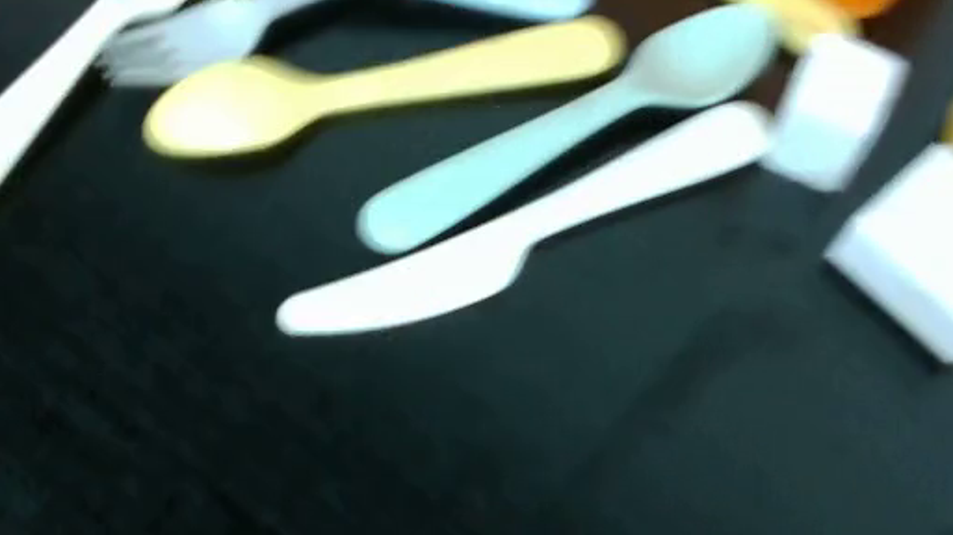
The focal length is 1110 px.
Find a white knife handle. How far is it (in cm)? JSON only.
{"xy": [727, 136], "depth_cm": 38.2}
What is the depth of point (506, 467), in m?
0.338
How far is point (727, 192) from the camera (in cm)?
37.7
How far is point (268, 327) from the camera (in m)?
0.345
